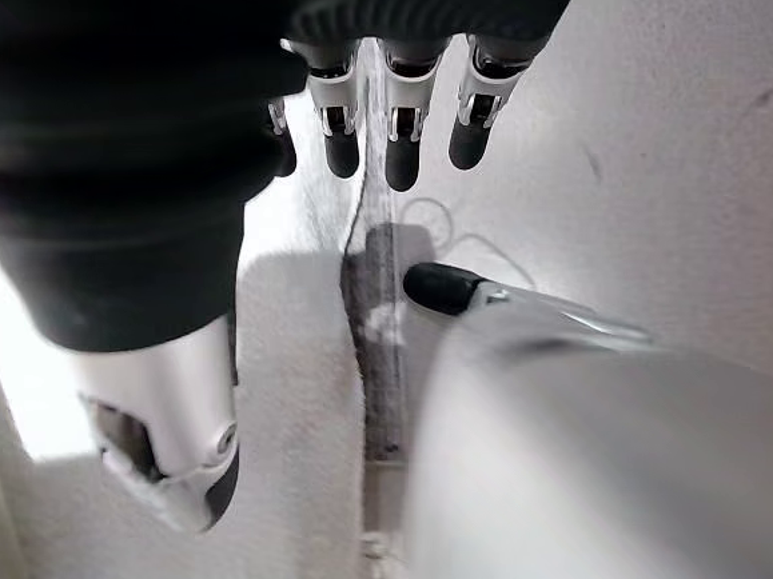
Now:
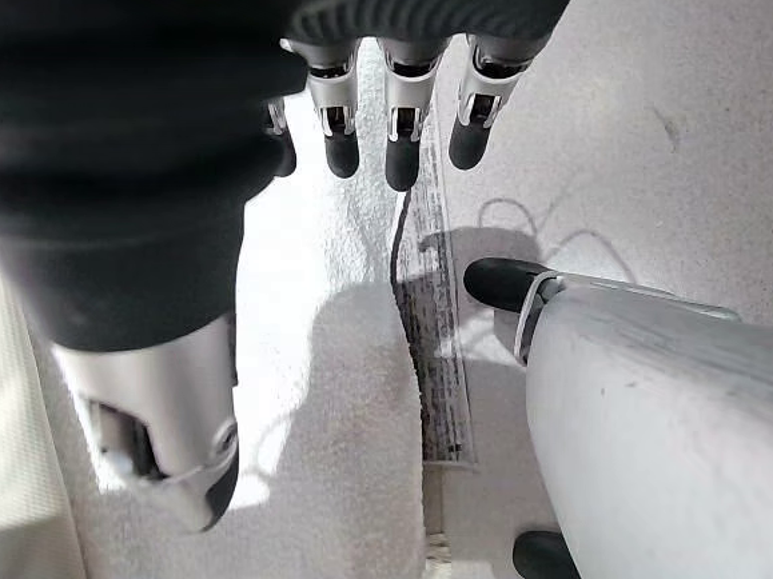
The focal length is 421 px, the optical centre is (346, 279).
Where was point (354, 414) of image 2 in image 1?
[303, 420]
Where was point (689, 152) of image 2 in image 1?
[609, 188]
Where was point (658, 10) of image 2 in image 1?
[594, 56]
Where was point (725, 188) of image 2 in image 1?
[635, 222]
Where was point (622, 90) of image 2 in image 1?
[558, 125]
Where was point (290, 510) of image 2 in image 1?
[235, 517]
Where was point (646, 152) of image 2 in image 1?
[574, 184]
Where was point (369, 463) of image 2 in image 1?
[315, 468]
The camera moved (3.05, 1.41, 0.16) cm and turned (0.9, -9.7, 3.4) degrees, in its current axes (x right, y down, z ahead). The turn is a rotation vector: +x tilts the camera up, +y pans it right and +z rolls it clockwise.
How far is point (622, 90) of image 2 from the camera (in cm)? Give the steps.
Same point in image 1: (558, 125)
Lens distortion: small
Corrected for the turn = (558, 125) rotated by (-0.9, 9.7, -3.4) degrees = (644, 101)
Disparity in x = 644 - 622 = 22 px
Pixels from centre = 644 - 346 = 298 px
Depth = (focal length * move right - pixels from centre * move ahead) / disparity = (421 * 3.05 - 298 * 0.16) / 22 = (1284.05 - 47.68) / 22 = 1236.37 / 22 = 56.2 cm
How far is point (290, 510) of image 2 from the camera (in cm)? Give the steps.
Same point in image 1: (235, 517)
Lens distortion: small
Corrected for the turn = (235, 517) rotated by (-0.9, 9.7, -3.4) degrees = (322, 523)
Disparity in x = 322 - 290 = 32 px
Pixels from centre = 322 - 346 = -24 px
Depth = (focal length * move right - pixels from centre * move ahead) / disparity = (421 * 3.05 - (-24) * 0.16) / 32 = (1284.05 - (-3.84)) / 32 = 1287.89 / 32 = 40.2 cm
